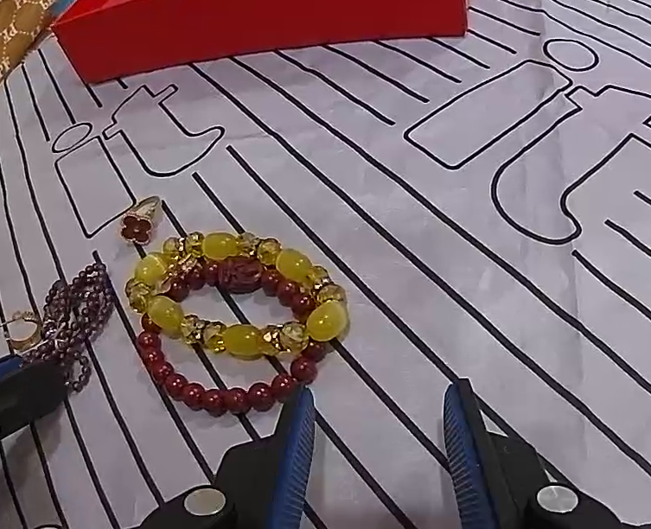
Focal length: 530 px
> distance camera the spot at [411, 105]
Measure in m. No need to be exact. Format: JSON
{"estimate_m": 0.21}
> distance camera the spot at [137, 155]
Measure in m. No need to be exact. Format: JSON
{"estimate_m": 0.25}
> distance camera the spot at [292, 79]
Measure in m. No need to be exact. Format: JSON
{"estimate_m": 0.25}
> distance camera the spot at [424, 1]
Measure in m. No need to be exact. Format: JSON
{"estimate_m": 0.23}
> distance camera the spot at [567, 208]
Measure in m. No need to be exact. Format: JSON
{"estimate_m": 0.17}
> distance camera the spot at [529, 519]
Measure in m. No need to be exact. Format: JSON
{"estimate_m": 0.07}
